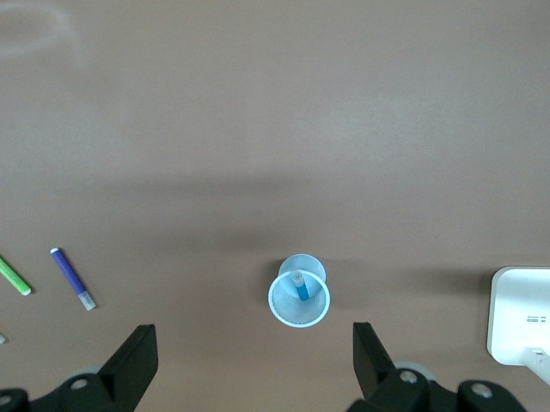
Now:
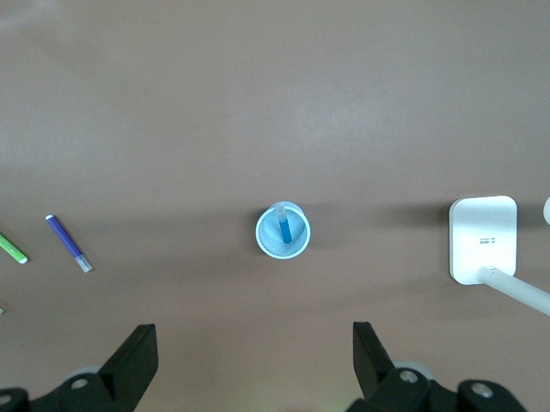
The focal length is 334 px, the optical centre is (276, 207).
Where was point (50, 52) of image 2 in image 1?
[63, 78]
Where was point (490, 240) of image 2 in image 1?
[539, 319]
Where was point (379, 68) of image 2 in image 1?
[423, 114]
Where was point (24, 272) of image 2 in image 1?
[27, 304]
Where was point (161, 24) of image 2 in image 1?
[181, 53]
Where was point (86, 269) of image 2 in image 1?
[89, 307]
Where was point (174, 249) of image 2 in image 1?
[181, 294]
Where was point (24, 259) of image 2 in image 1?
[27, 291]
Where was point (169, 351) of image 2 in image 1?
[170, 398]
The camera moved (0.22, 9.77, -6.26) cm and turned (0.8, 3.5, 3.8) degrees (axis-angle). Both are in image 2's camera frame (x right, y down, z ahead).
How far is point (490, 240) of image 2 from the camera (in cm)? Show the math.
Match in image 1: (539, 319)
Lens distortion: small
Without the rotation = (539, 319) rotated by (-0.8, -3.5, -3.8) degrees = (515, 303)
Shift in y = 303 - 240 = 63 px
Pixels from centre = 303 - 207 = 96 px
Depth = (focal length * move down - pixels from centre * move ahead) / shift = (334 * 9.77 - 96 * (-6.26)) / 63 = (3263.18 - (-600.96)) / 63 = 3864.14 / 63 = 61.3 cm
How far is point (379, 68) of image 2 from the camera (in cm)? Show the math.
Match in image 1: (423, 114)
Lens distortion: small
Without the rotation = (423, 114) rotated by (-0.8, -3.5, -3.8) degrees = (393, 113)
Shift in y = 113 - 68 = 45 px
Pixels from centre = 113 - 207 = -94 px
Depth = (focal length * move down - pixels from centre * move ahead) / shift = (334 * 9.77 - (-94) * (-6.26)) / 45 = (3263.18 - 588.44) / 45 = 2674.74 / 45 = 59.4 cm
